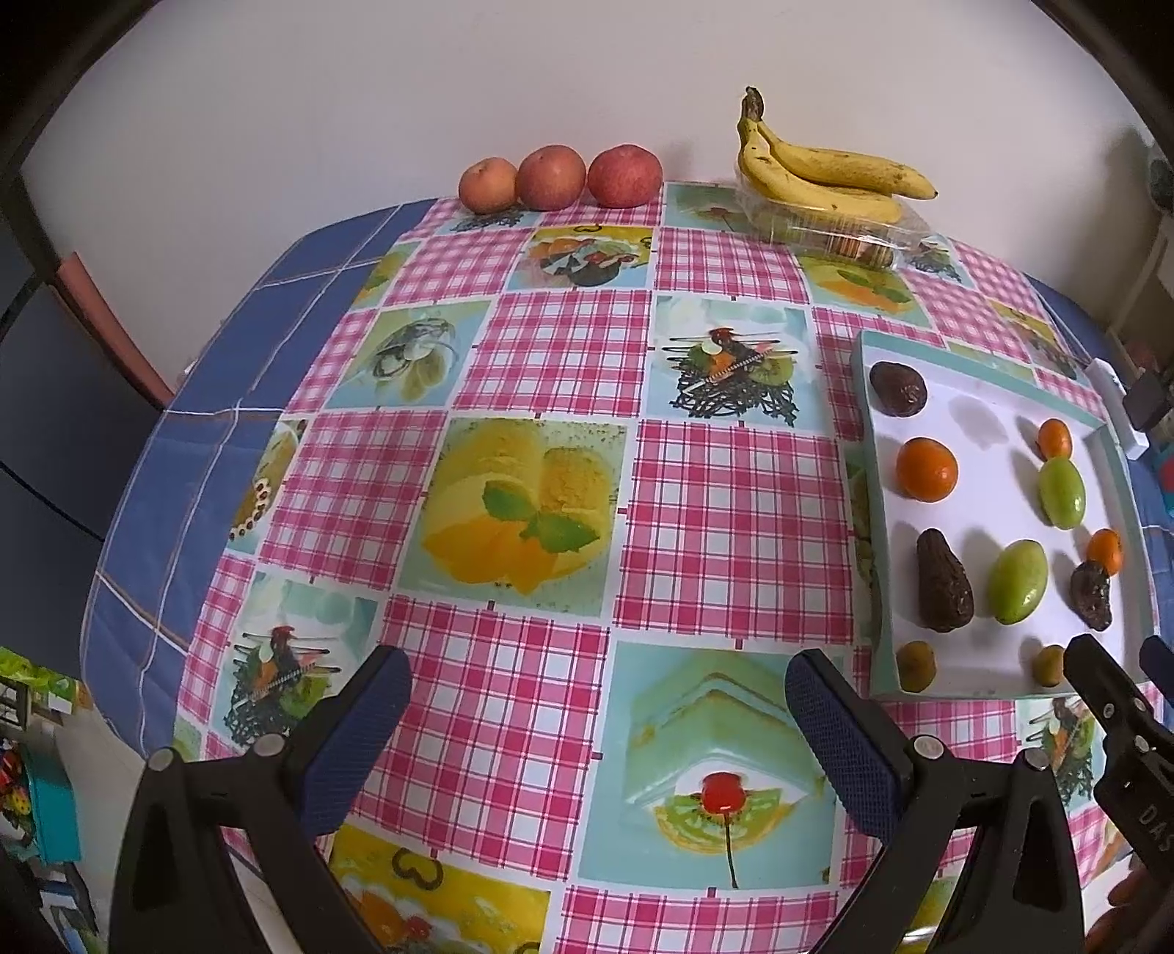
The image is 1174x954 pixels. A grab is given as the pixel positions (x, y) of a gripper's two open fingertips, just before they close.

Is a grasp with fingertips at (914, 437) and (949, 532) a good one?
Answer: Yes

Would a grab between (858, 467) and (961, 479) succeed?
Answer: No

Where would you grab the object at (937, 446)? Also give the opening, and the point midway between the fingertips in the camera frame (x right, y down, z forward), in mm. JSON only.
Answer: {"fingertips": [[882, 445], [949, 520]], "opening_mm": 61, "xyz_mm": [190, -20, 216]}

